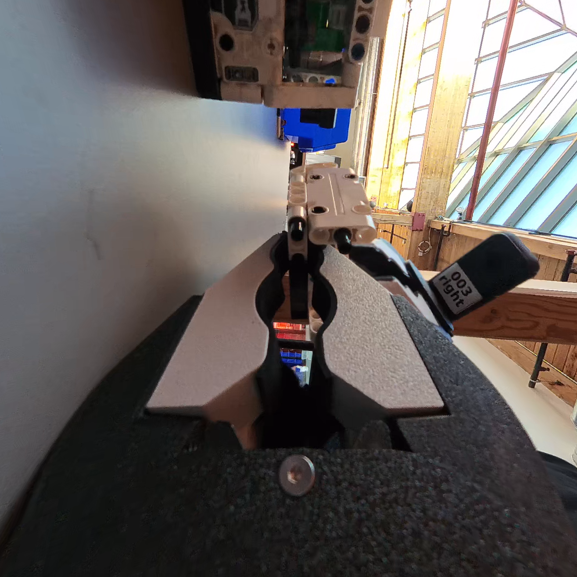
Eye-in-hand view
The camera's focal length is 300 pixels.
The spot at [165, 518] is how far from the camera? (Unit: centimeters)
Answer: 4.8 cm
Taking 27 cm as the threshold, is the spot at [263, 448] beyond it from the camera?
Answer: no
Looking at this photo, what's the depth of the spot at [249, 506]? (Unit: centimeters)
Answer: 4.9 cm
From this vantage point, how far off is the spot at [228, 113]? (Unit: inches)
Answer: 6.1 in
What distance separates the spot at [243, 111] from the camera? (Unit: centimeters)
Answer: 18.8 cm
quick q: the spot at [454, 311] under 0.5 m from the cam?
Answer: yes
